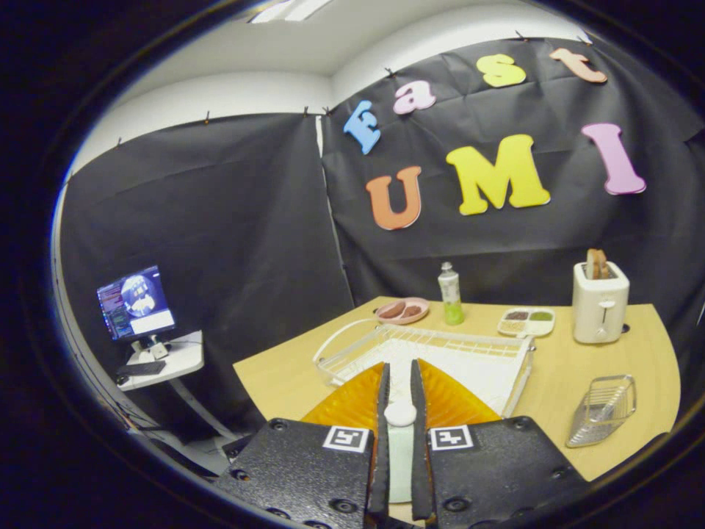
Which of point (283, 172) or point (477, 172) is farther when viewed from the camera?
point (283, 172)

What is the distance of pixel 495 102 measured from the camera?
0.552 metres

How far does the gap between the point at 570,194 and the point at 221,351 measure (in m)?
1.516

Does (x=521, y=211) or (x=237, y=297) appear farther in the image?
(x=237, y=297)

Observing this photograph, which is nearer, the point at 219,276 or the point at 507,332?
the point at 507,332

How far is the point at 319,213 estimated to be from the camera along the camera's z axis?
1226mm

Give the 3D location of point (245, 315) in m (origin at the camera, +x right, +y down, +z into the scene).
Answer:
(-0.490, 0.250, 0.960)

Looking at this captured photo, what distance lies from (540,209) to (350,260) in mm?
971

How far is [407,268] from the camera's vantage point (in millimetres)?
1051

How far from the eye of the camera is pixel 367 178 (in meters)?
1.109

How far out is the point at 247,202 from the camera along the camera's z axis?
0.979 metres

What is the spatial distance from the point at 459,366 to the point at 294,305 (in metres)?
0.860

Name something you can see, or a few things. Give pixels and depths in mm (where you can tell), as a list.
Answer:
- orange ribbed plate [352, 400]
- lit monitor [135, 301]
- small white stand [181, 357]
- white wire dish rack [434, 345]
- green bottle [450, 294]: 641 mm
- white toaster [600, 301]: 266 mm

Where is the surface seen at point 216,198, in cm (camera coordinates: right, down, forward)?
(-62.4, -32.6, 87.9)

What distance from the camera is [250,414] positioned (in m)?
0.889

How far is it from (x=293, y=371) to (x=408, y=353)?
324 mm

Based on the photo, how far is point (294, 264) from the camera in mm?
1129

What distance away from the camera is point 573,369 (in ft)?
0.862
